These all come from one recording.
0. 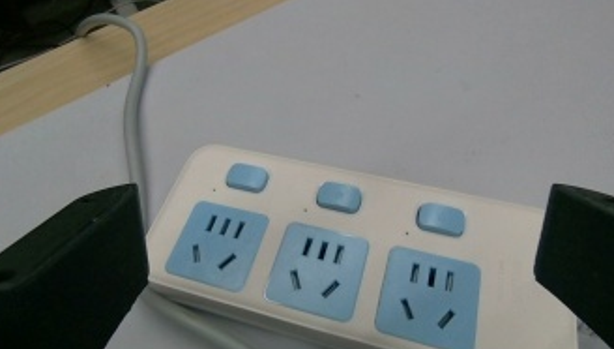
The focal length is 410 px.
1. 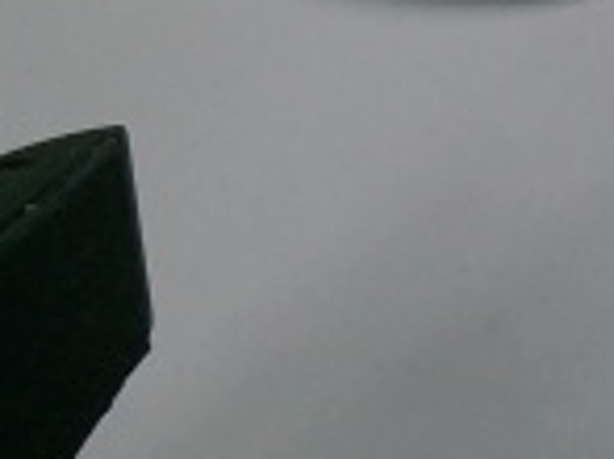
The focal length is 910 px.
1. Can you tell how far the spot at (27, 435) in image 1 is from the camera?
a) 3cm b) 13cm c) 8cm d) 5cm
c
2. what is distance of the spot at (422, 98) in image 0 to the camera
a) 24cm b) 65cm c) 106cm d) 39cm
a
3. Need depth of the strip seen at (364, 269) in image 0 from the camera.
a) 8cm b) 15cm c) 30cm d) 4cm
b
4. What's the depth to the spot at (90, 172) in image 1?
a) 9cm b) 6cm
a
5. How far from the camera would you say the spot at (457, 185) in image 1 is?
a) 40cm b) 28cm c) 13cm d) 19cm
d
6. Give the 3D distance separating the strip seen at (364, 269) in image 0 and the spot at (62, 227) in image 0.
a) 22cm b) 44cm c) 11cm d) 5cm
c
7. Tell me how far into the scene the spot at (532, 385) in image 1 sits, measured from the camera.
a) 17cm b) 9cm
a
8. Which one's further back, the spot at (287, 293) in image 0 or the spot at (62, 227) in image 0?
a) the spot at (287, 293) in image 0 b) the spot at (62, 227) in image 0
a
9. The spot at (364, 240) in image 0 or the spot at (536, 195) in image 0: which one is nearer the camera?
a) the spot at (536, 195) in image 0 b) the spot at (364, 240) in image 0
b
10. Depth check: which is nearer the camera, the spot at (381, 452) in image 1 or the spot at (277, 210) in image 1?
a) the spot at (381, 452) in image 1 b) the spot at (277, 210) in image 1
a
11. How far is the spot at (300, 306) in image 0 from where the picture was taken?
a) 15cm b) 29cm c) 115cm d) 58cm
a
